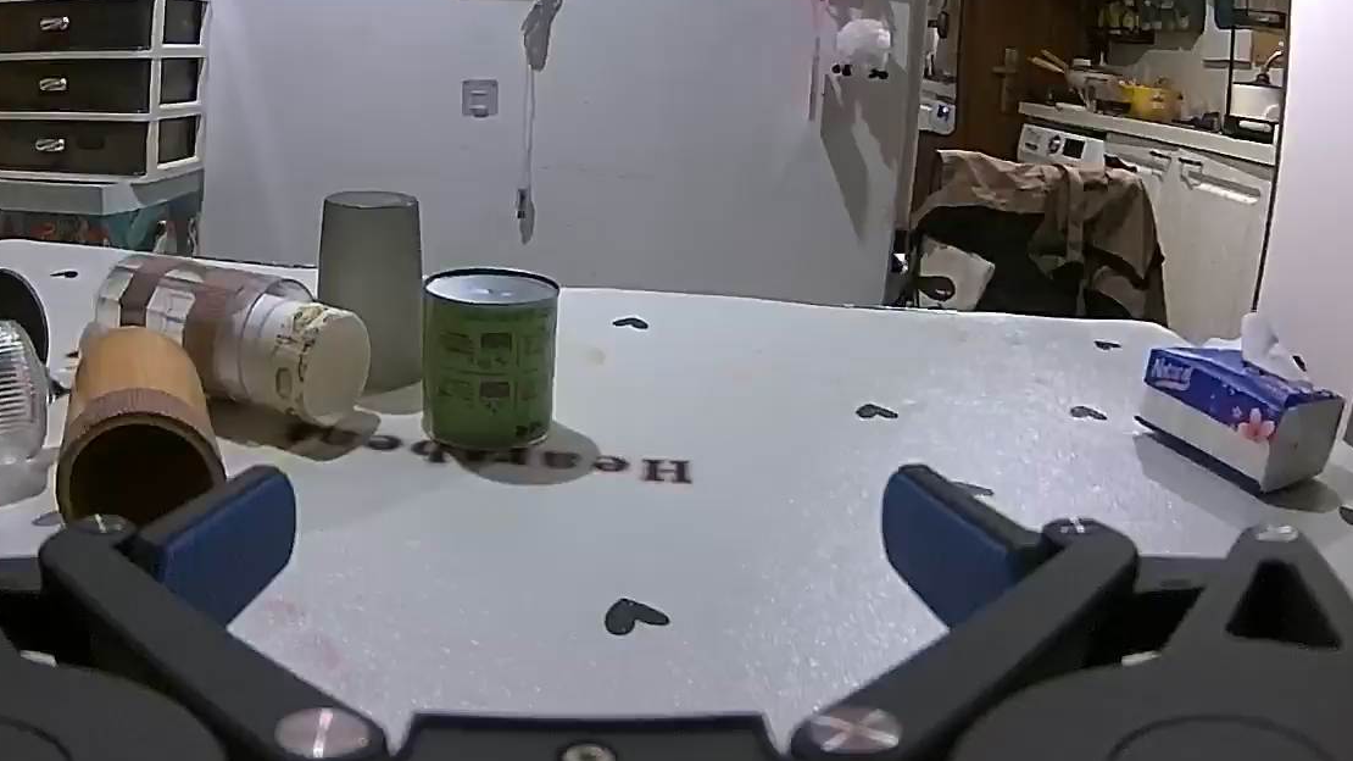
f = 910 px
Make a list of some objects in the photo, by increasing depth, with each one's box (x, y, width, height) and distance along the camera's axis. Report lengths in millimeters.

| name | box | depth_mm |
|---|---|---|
| brown bamboo cup | [56, 327, 170, 199] | 352 |
| tissue pack | [1138, 345, 205, 148] | 405 |
| green tin can | [423, 270, 136, 180] | 463 |
| clear jar | [95, 255, 276, 168] | 467 |
| clear glass cup | [317, 190, 106, 201] | 545 |

